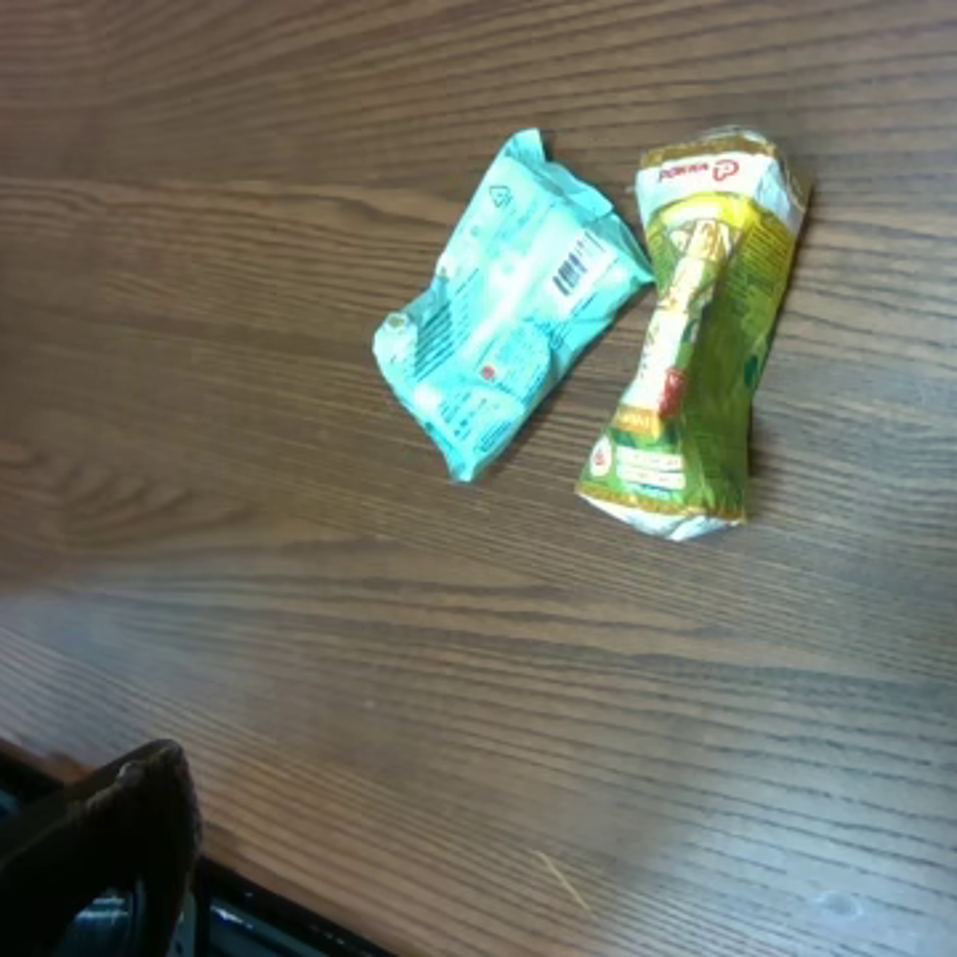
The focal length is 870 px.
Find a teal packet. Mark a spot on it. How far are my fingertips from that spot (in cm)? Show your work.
Where the fingertips would meet: at (606, 790), depth ≈ 9.5 cm
Teal packet: at (543, 269), depth ≈ 33.7 cm
Ahead = object depth − fingertip depth = 33.7 − 9.5 = 24.2 cm
Right of the fingertips ≈ -2.5 cm
Down from the fingertips ≈ -11.5 cm
Distance = √(ahead² + right² + down²) = √(24.2² + (-2.5)² + (-11.5)²) = 26.9 cm
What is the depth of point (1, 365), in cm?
53.3
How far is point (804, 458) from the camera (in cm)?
32.3
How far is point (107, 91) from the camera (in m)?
0.476
